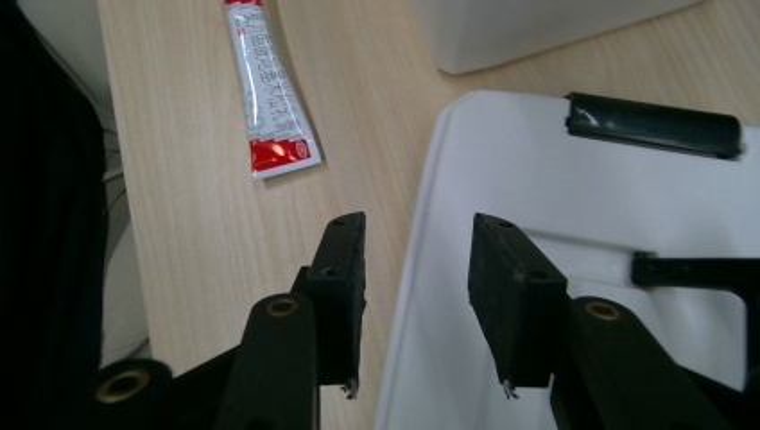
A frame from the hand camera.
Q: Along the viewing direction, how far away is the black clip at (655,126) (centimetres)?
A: That's 16.0 centimetres.
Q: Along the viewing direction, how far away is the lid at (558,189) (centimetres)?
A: That's 16.5 centimetres.
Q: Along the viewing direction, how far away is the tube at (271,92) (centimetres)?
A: That's 19.5 centimetres.
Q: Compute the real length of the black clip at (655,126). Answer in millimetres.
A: Somewhere around 69 millimetres.
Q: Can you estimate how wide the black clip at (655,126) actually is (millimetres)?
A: Something like 19 millimetres.
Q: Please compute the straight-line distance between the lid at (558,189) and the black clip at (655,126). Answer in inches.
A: That's roughly 1.8 inches.
